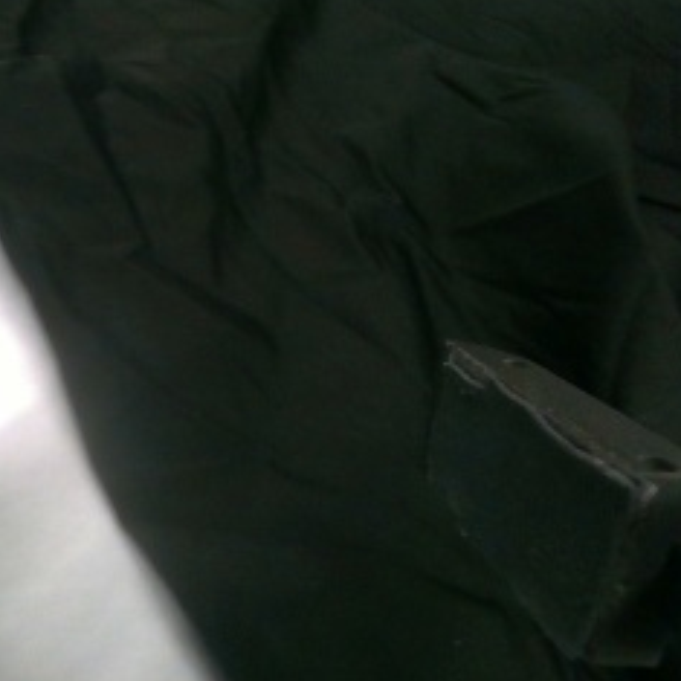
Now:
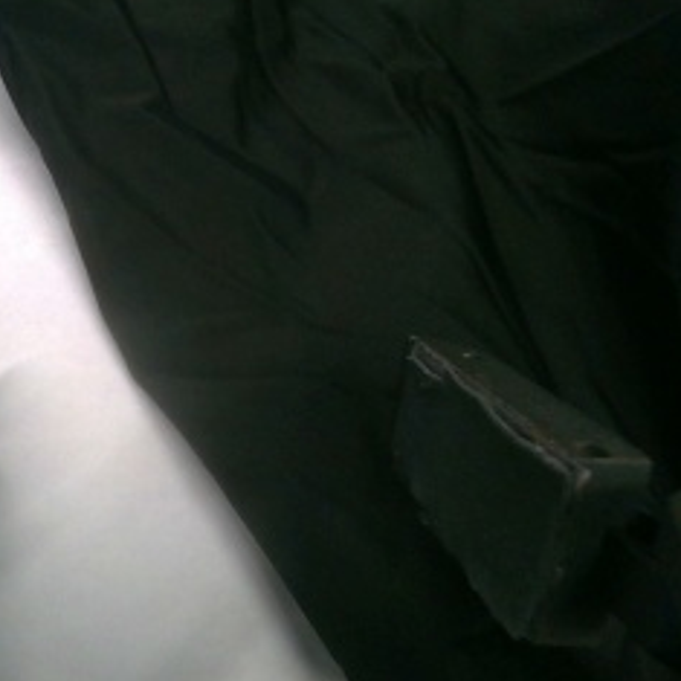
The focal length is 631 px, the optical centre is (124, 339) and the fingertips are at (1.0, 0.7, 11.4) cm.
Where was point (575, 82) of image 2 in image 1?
[515, 219]
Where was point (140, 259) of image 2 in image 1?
[122, 398]
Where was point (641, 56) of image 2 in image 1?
[570, 205]
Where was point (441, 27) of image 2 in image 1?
[396, 161]
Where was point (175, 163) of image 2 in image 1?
[153, 301]
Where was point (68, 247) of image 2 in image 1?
[56, 396]
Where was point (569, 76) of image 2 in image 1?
[510, 213]
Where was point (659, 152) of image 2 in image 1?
[587, 305]
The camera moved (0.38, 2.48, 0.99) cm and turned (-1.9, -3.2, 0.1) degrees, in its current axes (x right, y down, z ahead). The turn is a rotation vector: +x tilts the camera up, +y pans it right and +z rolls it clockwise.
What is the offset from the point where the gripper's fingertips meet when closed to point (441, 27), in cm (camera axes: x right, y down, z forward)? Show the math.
In image 1: (396, 161)
Lens distortion: small
With the camera's turn undone = (396, 161) rotated by (1.9, 3.2, -0.1) degrees = (442, 133)
Shift in y = 133 - 27 = 106 px
Pixels from centre = 133 - 339 = -206 px
Depth = (focal length * move down - pixels from centre * move ahead) / shift = (631 * 2.48 - (-206) * 0.99) / 106 = (1564.88 - (-203.94)) / 106 = 1768.82 / 106 = 16.7 cm
Right of the camera = (x - centre x) * depth / focal length = (441 - 124) * 16.7 / 631 = 8.4 cm
Down from the camera = (y - centre y) * depth / focal length = (27 - 339) * 16.7 / 631 = -8.3 cm
From the fingertips = (right, down, depth) - fingertips = (8.4, -8.3, 16.7) - (1.0, 0.7, 11.4) = (7.4, -9.0, 5.3) cm
If I closed now, would that point be between the fingertips? no
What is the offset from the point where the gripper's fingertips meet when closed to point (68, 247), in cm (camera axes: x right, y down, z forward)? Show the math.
In image 1: (56, 396)
Lens distortion: small
With the camera's turn undone = (56, 396) rotated by (1.9, 3.2, -0.1) degrees = (92, 375)
Shift in y = 375 - 247 = 128 px
Pixels from centre = 375 - 339 = 36 px
Depth = (focal length * move down - pixels from centre * move ahead) / shift = (631 * 2.48 - 36 * 0.99) / 128 = (1564.88 - 35.64) / 128 = 1529.24 / 128 = 11.9 cm
Right of the camera = (x - centre x) * depth / focal length = (68 - 124) * 11.9 / 631 = -1.1 cm
Down from the camera = (y - centre y) * depth / focal length = (247 - 339) * 11.9 / 631 = -1.7 cm
From the fingertips = (right, down, depth) - fingertips = (-1.1, -1.7, 11.9) - (1.0, 0.7, 11.4) = (-2.1, -2.4, 0.5) cm
If I closed now, would that point be between the fingertips? no
